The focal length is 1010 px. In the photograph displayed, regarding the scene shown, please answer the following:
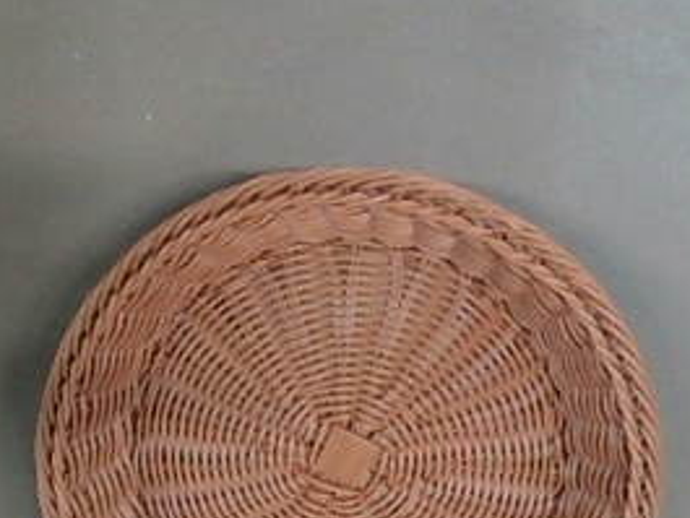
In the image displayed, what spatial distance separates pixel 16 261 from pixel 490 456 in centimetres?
25.7

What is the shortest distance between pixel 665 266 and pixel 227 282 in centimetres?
21.3

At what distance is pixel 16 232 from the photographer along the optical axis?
504 mm

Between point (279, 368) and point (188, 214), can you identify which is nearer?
point (188, 214)

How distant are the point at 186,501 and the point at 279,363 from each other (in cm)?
9.1

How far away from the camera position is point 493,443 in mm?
499

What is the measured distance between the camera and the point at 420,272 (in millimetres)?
487

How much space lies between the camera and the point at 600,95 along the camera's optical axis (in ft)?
1.598

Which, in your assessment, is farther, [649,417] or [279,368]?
[279,368]

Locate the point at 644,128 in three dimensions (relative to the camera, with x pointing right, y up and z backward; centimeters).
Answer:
(14.0, 6.0, -48.9)

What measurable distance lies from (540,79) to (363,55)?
0.083 meters

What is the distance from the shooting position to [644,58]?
484 millimetres

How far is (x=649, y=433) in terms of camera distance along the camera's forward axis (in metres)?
0.454

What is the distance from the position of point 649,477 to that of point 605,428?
30 mm

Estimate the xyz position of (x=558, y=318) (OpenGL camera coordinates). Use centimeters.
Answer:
(9.7, -2.8, -46.2)

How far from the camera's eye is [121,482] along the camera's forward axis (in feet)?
1.653

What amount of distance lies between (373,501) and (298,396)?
2.65 inches

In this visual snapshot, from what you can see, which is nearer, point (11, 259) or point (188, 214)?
point (188, 214)

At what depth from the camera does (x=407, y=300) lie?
0.488 meters

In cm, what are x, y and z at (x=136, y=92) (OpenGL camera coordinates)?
(-10.0, 7.8, -49.2)

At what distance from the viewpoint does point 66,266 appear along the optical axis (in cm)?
50.6
